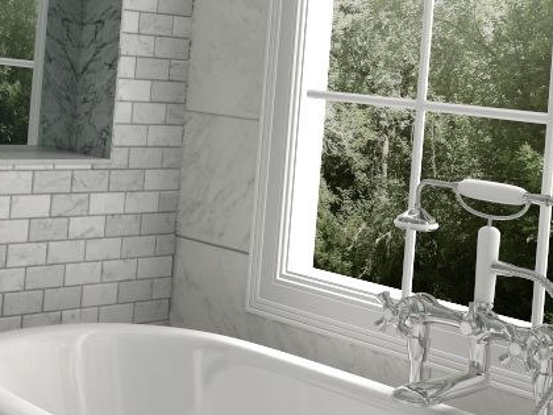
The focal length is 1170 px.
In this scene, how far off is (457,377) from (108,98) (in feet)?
4.46

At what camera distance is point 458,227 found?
9.08m

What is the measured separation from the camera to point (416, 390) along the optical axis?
251 cm

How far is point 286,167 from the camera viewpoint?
10.8ft

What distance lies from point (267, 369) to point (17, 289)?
2.50 feet

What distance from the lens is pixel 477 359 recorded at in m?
2.68

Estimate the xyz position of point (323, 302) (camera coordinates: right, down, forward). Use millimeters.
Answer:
(125, 252, 3218)

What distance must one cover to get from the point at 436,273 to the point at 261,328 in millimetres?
6000

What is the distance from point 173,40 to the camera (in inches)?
138

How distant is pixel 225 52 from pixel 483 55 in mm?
5701

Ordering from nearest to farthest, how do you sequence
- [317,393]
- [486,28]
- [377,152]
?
[317,393]
[486,28]
[377,152]

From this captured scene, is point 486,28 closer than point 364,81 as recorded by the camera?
Yes

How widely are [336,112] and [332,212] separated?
0.84 m

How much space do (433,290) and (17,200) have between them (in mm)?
6411

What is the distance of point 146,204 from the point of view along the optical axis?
353 centimetres

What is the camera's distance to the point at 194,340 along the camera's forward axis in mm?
3097

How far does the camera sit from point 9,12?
10.8ft

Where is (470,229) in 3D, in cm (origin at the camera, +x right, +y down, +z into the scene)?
(147, 16, 900)

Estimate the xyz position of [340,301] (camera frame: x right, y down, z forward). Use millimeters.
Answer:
(168, 245, 3175)

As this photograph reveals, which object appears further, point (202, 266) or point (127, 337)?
point (202, 266)

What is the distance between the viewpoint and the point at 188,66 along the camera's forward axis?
11.7 feet

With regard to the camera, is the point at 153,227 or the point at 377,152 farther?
the point at 377,152

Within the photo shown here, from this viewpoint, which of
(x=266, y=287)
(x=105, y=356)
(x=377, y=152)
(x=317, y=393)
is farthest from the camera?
(x=377, y=152)
